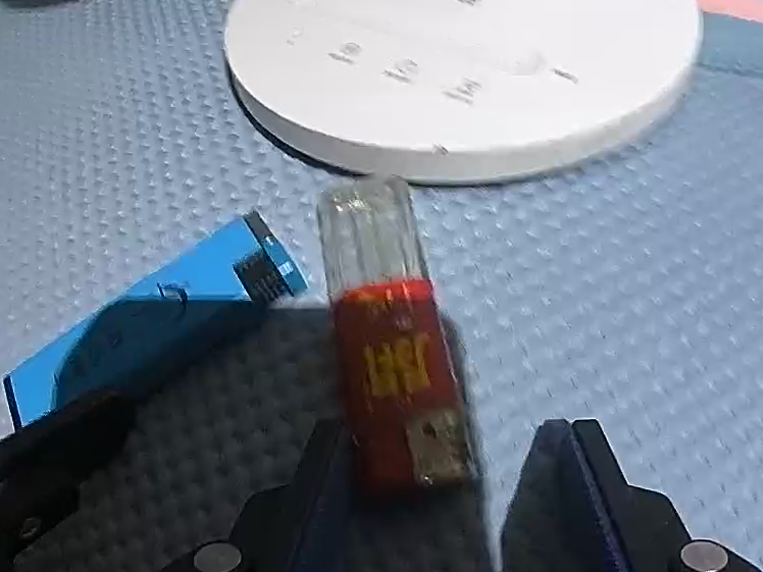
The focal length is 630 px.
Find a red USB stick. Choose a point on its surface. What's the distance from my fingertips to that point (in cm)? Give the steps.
Where the fingertips would meet: pixel (451, 446), depth ≈ 12.9 cm
Red USB stick: pixel (402, 381), depth ≈ 12.4 cm
Forward = object depth - fingertip depth = 12.4 - 12.9 = -0.5 cm
Right of the fingertips ≈ -1.0 cm
Down from the fingertips ≈ -1.5 cm
Straight-line distance = √(forward² + right² + down²) = √((-0.5)² + (-1.0)² + (-1.5)²) = 1.9 cm
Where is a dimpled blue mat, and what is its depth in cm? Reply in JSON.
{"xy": [697, 290], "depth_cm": 14.1}
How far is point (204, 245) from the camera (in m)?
0.144
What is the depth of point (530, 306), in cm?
14.1
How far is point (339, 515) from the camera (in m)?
0.098
